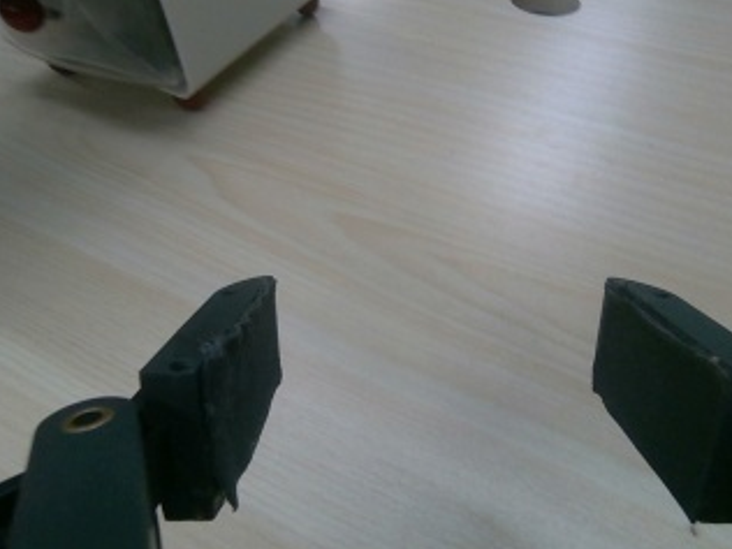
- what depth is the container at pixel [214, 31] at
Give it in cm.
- about 25.0 centimeters
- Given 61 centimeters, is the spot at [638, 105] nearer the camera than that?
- yes
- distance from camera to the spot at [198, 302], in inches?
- about 7.7 inches
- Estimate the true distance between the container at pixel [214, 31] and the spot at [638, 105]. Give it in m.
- about 0.227 meters
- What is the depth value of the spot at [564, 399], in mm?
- about 164 millimeters
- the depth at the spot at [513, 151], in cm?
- about 24.6 centimeters
